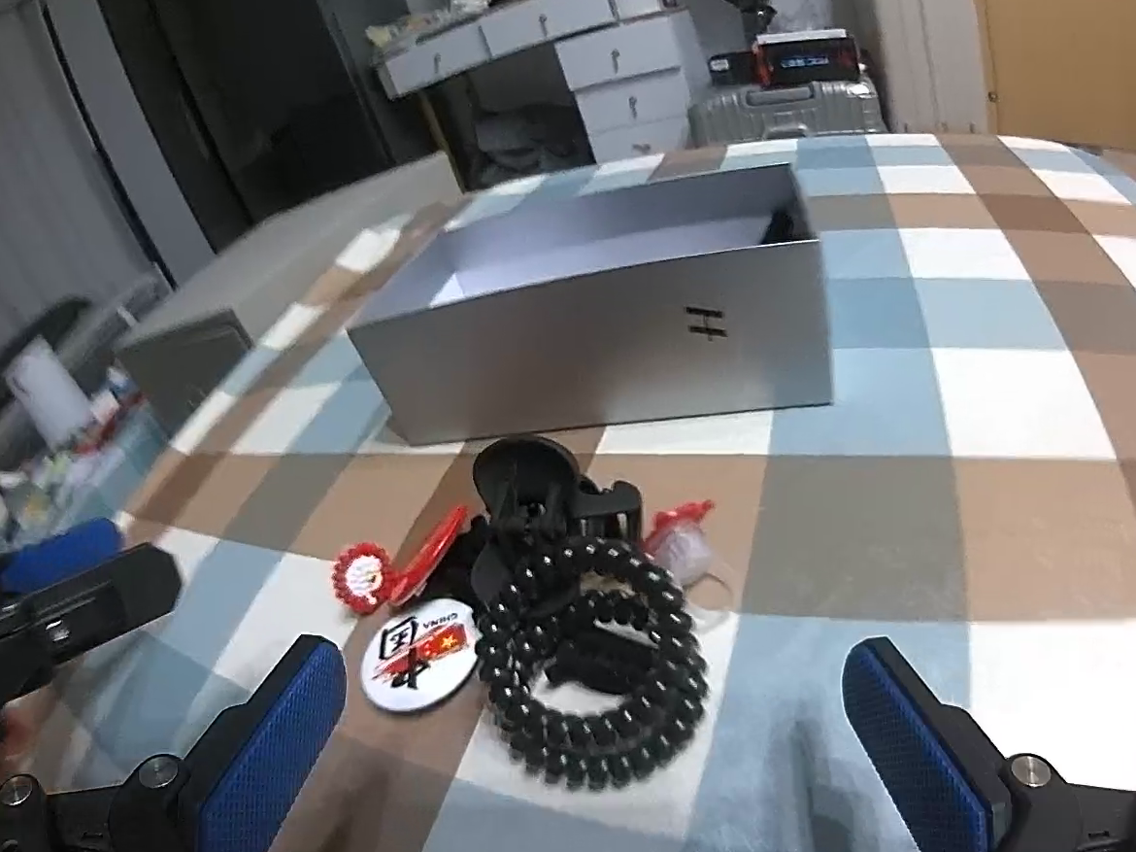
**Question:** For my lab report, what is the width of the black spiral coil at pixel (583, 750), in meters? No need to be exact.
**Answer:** approx. 0.05m

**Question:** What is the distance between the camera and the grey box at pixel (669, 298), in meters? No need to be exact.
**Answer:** approx. 0.19m

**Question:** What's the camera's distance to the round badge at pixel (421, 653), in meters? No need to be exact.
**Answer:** approx. 0.17m

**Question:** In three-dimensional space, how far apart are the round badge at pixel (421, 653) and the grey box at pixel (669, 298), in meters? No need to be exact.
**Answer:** approx. 0.14m

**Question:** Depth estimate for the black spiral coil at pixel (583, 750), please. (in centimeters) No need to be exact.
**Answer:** approx. 13cm

